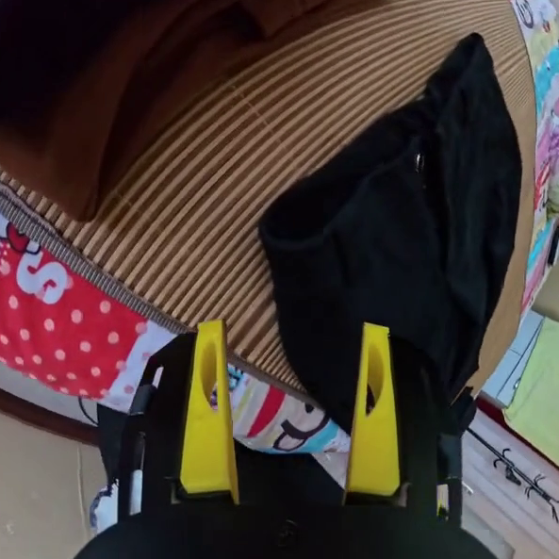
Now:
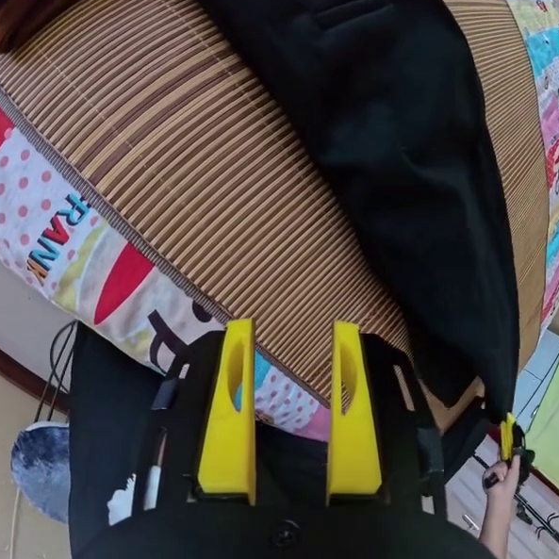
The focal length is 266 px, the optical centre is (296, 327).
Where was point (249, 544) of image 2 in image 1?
on the gripper
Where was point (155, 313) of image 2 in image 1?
[285, 420]
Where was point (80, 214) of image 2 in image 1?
[236, 380]
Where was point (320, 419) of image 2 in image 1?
hidden
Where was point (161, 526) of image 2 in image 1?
on the gripper
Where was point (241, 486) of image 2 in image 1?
on the gripper
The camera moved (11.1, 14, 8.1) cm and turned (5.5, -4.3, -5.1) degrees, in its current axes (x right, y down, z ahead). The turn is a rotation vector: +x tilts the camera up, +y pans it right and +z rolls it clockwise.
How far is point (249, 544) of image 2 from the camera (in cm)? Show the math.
In image 1: it moves with the camera, so can't triangulate
Depth: about 4.3 cm
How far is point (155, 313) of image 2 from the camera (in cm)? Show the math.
In image 1: (285, 420)
Lens distortion: too large to triangulate
Depth: about 19.3 cm
